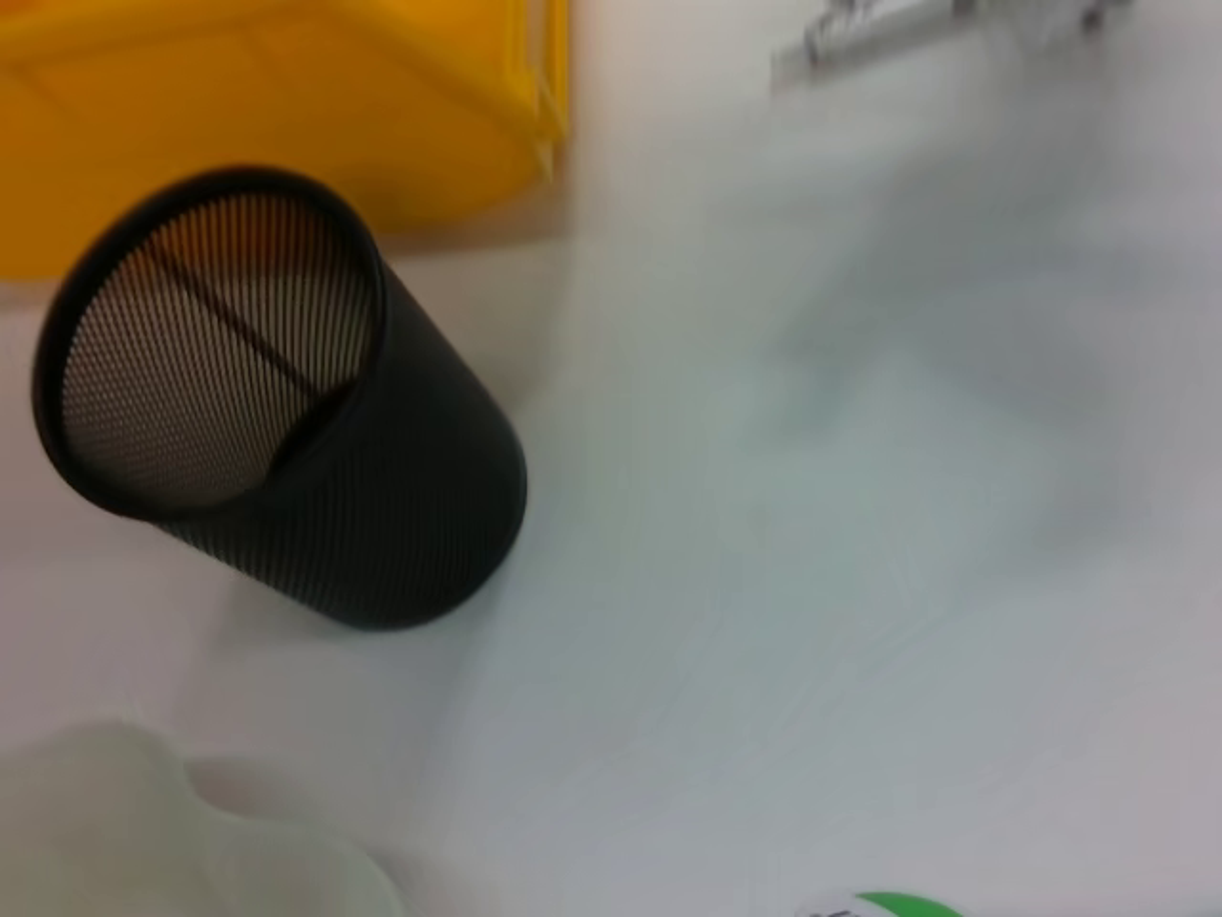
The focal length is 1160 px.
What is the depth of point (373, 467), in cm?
25.2
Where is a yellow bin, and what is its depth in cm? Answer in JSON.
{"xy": [426, 106], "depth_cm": 30.6}
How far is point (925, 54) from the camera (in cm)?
34.9
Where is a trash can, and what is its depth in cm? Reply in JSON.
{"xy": [249, 392], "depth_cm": 32.2}
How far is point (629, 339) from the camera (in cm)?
34.1
